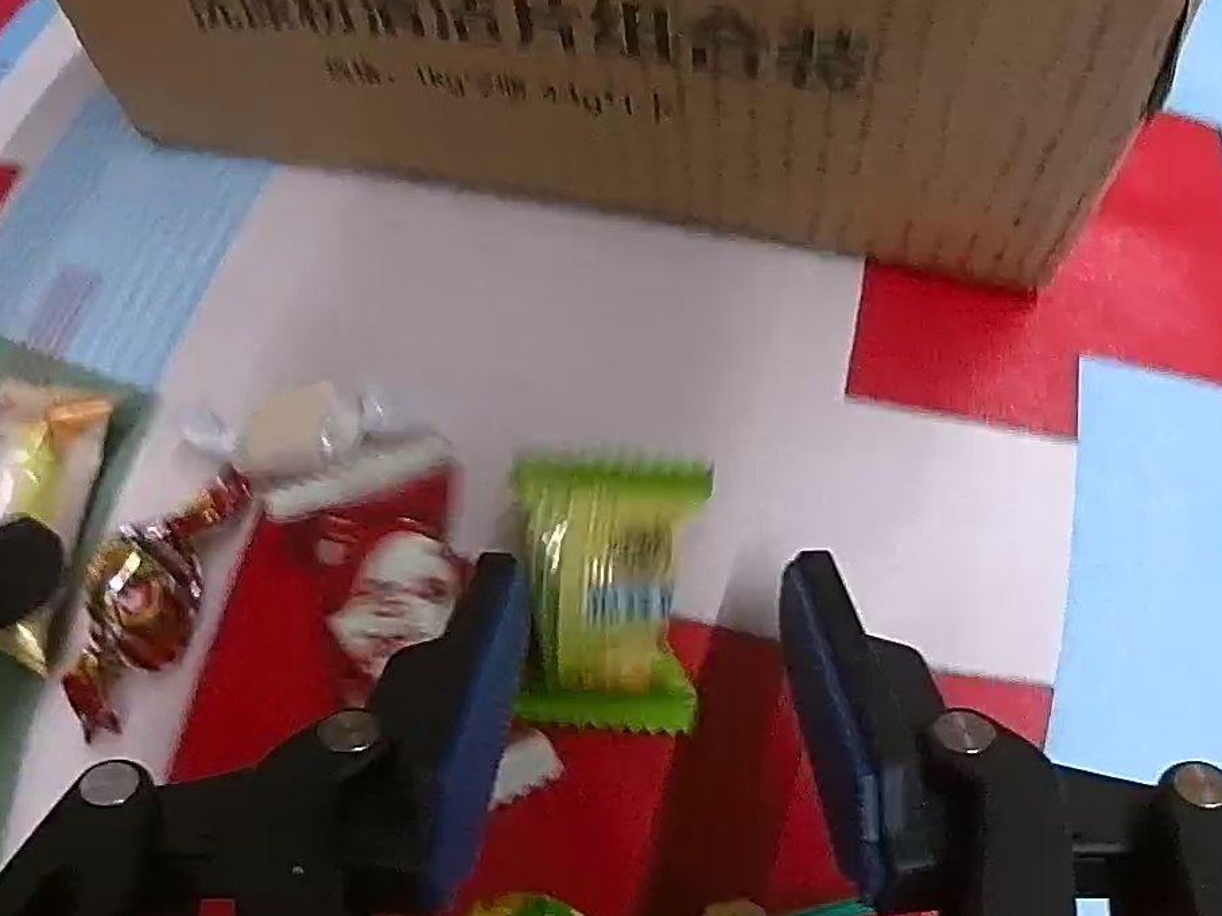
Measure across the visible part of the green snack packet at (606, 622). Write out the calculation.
Real size ≈ 4.4 cm
Opposite edges: (603, 723), (613, 460)
Apparent size = √((613 - 603)² + (723 - 460)²) = 263 px
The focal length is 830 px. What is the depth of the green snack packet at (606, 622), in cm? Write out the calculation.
Depth = focal length · real size / apparent size = 830 · 4.4 / 263 = 13.9 cm
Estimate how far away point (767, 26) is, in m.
0.12
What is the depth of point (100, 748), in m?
0.12
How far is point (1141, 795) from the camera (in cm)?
6.8
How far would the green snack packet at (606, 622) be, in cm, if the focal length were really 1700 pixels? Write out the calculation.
Depth = focal length · real size / apparent size = 1700 · 4.4 / 263 = 28.4 cm
